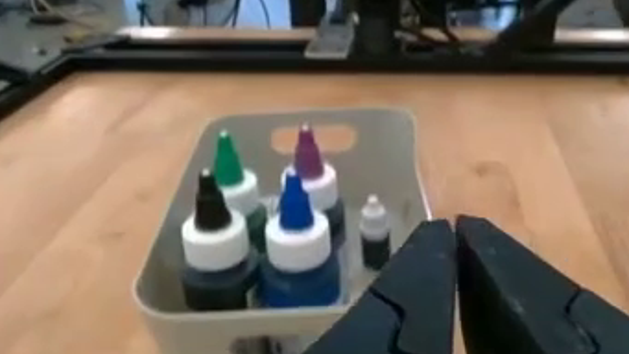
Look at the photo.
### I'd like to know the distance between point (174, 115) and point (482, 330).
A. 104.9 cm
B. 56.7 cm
B.

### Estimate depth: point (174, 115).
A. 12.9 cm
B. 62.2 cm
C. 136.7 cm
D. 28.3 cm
B.

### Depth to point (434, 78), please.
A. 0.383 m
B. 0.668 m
B.

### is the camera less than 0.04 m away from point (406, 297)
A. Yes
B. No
B.

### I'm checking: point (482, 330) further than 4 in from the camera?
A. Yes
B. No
B.

